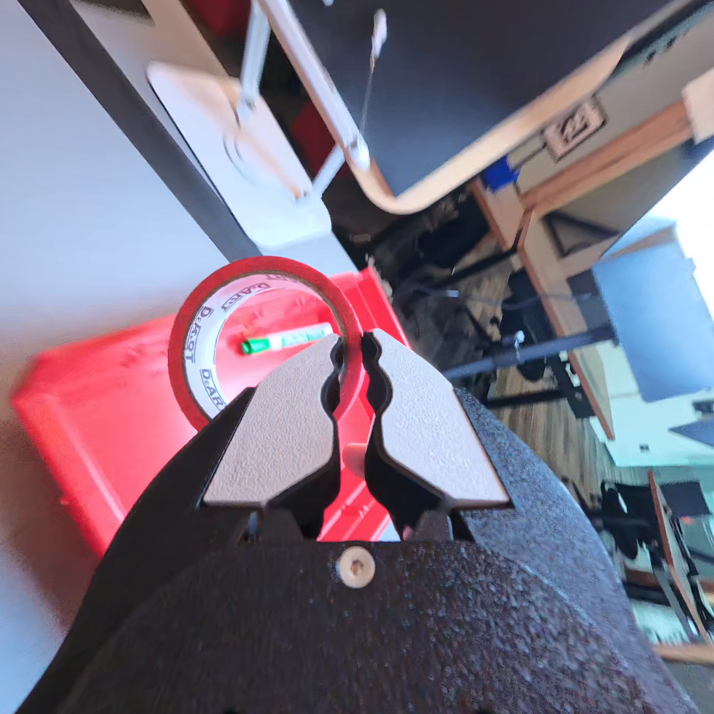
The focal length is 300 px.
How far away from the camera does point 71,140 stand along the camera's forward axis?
25.9 centimetres

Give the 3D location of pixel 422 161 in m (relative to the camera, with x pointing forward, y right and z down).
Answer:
(0.278, 0.061, -0.181)

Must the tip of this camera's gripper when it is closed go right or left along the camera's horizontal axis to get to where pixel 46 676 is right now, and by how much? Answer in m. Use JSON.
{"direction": "left", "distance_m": 0.043}

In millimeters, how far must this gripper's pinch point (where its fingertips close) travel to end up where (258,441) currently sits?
78

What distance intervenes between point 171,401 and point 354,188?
198.0 cm

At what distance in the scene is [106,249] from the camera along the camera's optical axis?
0.837 feet

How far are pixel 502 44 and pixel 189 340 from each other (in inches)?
12.90

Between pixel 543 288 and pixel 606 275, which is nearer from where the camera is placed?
pixel 606 275

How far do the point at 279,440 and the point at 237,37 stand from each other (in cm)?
225.8

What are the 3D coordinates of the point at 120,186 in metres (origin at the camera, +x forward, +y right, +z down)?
(0.276, -0.218, -0.157)

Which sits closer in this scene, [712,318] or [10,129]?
[10,129]

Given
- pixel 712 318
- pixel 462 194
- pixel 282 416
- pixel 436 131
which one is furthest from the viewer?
pixel 462 194

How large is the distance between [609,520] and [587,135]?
287.2 cm

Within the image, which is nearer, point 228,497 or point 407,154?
point 228,497

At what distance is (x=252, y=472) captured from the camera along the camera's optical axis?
0.227ft

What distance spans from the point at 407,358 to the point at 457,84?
28.2cm

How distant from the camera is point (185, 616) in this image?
0.044 m

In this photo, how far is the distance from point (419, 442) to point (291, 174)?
1.547 ft

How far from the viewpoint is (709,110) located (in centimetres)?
148.4

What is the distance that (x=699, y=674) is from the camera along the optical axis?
45.9 centimetres

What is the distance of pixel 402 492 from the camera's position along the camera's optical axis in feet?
0.224

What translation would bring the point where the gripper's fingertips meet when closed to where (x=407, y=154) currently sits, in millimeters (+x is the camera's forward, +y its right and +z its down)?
(134, 47, -179)

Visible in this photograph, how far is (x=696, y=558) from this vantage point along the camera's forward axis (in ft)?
9.784

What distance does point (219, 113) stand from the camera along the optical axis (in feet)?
1.234

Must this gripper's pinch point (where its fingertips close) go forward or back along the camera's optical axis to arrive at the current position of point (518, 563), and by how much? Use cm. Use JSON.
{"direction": "back", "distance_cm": 9.1}

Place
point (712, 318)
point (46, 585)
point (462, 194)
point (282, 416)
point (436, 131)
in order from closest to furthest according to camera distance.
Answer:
point (282, 416) < point (46, 585) < point (436, 131) < point (712, 318) < point (462, 194)

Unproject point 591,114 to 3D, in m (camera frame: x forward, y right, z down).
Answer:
(1.877, 1.467, -1.521)
